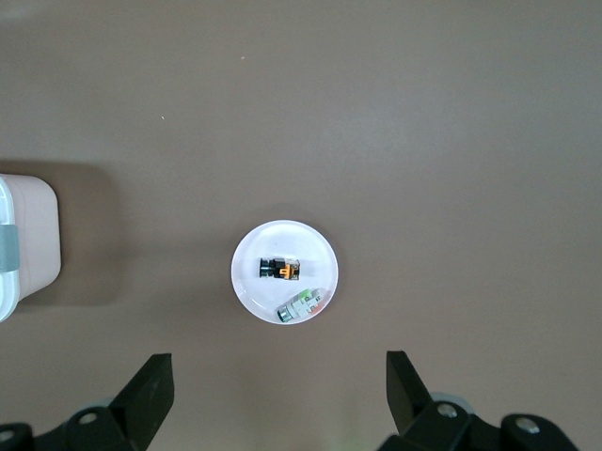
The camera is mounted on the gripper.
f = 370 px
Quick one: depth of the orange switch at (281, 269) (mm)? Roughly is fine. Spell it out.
Six hundred twenty-five millimetres.
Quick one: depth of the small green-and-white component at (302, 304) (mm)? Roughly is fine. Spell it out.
Six hundred fifteen millimetres.
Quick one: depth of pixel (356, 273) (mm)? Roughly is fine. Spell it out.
Six hundred forty-three millimetres.
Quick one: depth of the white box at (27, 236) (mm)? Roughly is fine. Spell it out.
Five hundred forty-three millimetres.
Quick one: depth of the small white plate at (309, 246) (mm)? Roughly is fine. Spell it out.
Six hundred thirty-six millimetres.
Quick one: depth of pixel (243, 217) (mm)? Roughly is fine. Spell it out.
Six hundred thirty-six millimetres.
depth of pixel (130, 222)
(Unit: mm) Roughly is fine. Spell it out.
Six hundred forty-one millimetres.
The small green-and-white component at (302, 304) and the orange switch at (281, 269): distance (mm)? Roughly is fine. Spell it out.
Seventy millimetres.
